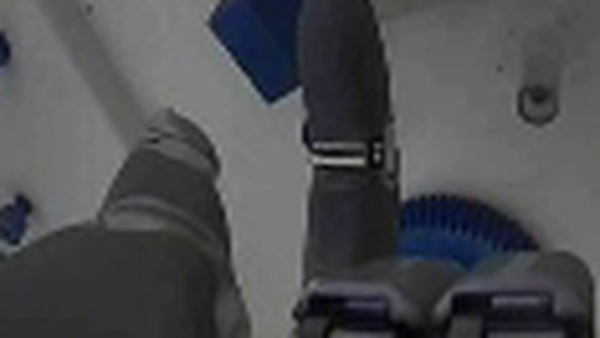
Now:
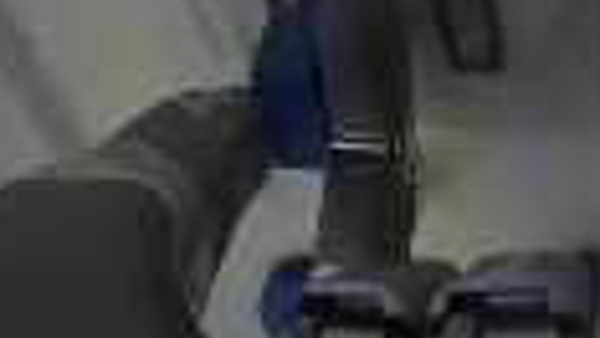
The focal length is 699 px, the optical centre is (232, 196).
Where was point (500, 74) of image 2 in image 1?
out of view
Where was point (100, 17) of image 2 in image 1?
out of view
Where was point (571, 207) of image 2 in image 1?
out of view
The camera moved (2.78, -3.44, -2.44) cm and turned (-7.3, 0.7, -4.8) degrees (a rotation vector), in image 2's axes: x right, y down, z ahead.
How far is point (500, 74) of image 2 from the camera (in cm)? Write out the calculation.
Same point in image 1: out of view, so can't triangulate
Depth ≈ 13.0 cm
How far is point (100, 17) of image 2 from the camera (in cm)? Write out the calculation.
Same point in image 1: out of view, so can't triangulate
Depth ≈ 20.1 cm
